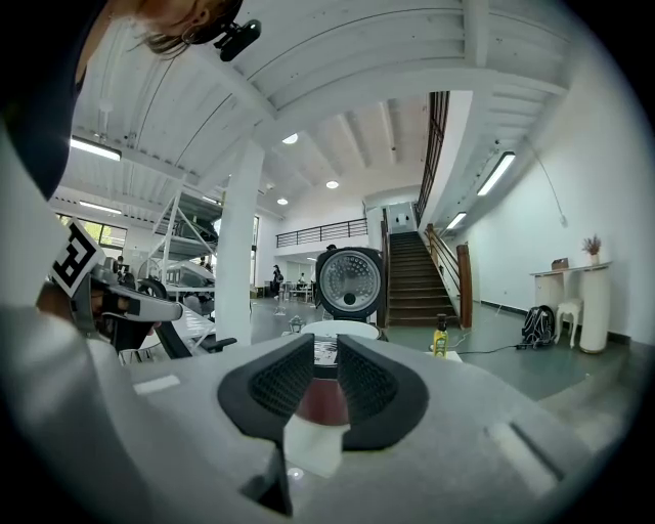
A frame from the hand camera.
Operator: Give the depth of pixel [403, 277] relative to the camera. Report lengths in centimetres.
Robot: 339 centimetres
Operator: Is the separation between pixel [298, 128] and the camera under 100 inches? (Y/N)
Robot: Y
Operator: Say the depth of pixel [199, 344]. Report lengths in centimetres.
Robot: 101 centimetres
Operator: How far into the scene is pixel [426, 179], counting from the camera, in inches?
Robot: 137 inches
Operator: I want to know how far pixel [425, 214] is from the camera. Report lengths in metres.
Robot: 4.00 metres
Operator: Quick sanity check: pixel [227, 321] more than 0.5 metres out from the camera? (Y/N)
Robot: Y
